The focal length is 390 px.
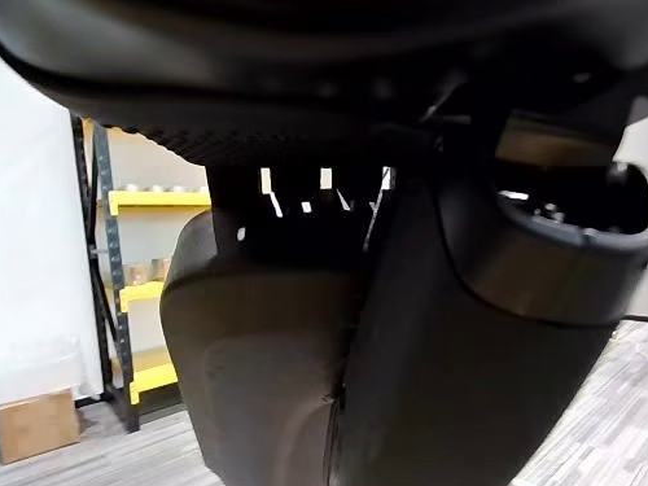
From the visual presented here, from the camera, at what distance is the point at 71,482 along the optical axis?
3.756ft

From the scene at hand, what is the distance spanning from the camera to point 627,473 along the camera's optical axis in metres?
1.052

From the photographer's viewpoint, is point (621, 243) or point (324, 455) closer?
point (621, 243)

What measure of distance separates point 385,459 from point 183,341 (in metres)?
0.077

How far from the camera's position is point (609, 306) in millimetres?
70

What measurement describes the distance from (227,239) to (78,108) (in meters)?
0.058

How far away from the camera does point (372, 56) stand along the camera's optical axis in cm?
6.0

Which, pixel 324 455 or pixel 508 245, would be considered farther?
pixel 324 455

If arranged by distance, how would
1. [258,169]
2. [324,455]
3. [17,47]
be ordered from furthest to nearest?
[324,455]
[258,169]
[17,47]

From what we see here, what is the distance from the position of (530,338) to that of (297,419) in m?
0.106

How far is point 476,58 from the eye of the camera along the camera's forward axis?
0.197 ft

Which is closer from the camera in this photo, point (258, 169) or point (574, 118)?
point (574, 118)

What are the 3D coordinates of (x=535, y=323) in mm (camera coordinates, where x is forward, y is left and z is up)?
(76, -42, -16)

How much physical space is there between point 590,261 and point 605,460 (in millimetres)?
1450

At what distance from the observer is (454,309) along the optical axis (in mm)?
80

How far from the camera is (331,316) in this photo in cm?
13.5

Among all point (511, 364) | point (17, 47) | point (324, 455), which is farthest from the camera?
point (324, 455)

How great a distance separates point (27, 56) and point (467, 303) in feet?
0.294

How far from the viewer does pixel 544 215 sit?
0.068m

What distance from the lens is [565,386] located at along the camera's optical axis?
8.3 centimetres

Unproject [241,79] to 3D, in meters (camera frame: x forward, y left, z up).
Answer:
(0.062, 0.013, 0.026)

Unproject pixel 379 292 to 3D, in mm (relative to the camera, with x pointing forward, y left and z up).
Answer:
(88, -12, -11)

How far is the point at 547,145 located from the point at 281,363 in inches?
4.47
